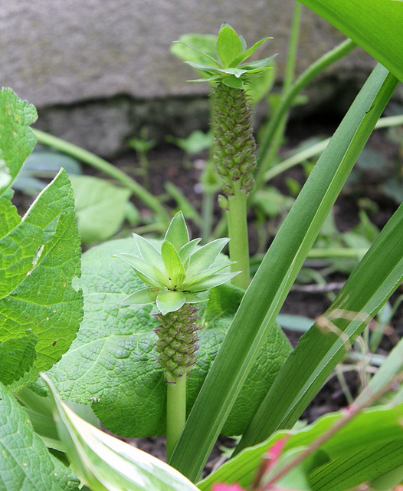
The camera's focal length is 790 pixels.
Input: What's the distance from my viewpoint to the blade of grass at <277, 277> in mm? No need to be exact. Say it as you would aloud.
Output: Five hundred twenty-two millimetres
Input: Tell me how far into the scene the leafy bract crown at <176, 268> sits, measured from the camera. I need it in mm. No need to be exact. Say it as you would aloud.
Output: Four hundred sixty-six millimetres
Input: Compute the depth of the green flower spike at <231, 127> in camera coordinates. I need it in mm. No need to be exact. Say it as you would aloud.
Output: Five hundred thirty-nine millimetres
